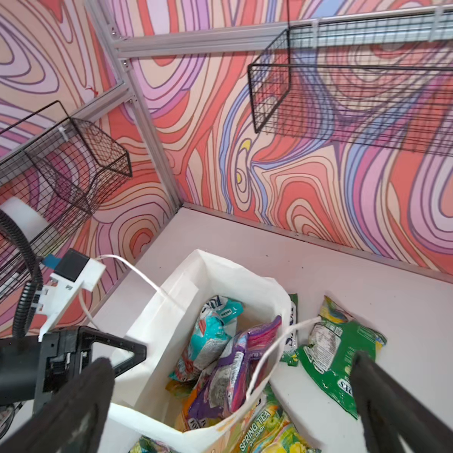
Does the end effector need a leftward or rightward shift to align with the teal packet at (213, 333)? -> I'm going with left.
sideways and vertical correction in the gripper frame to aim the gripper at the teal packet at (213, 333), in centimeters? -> Move 1.8 cm left and 22.3 cm down.
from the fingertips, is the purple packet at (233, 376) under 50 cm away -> yes
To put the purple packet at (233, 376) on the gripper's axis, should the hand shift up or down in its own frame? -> You'd move down.
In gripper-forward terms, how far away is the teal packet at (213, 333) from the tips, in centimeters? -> Around 21.4 cm forward.
